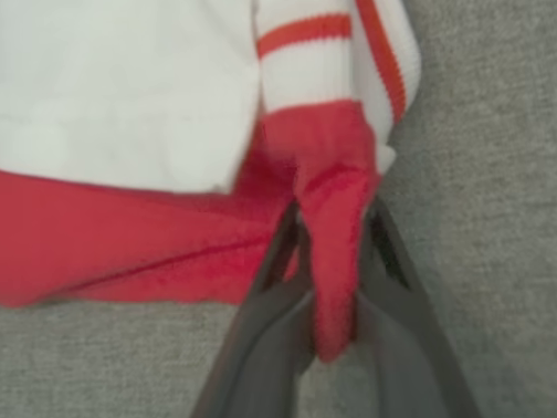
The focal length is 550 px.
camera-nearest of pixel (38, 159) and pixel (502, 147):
Pixel (502, 147).
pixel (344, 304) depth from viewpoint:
7.8cm.
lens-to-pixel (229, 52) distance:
9.2cm.
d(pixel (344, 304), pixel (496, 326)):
2.6cm.
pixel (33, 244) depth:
12.7cm.
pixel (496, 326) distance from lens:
8.5cm.
